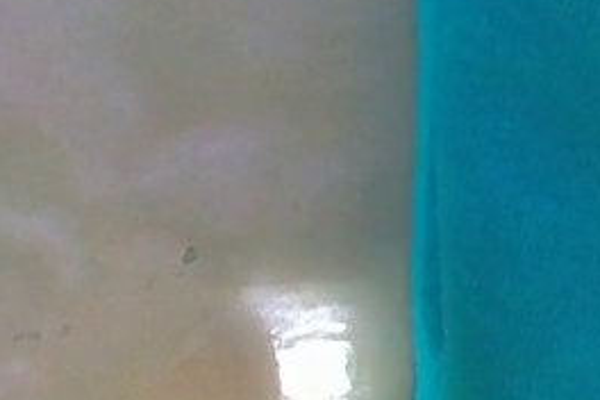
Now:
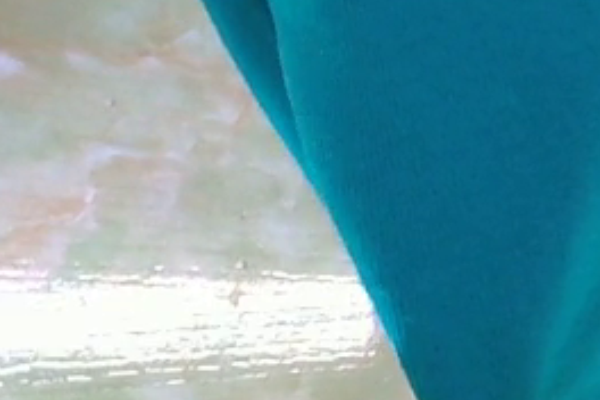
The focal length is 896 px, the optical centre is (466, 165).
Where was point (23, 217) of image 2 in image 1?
out of view
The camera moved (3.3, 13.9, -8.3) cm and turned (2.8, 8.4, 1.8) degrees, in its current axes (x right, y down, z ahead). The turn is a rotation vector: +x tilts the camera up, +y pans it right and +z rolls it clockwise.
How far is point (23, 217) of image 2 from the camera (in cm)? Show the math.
Same point in image 1: out of view, so can't triangulate
Estimated depth: about 19.8 cm
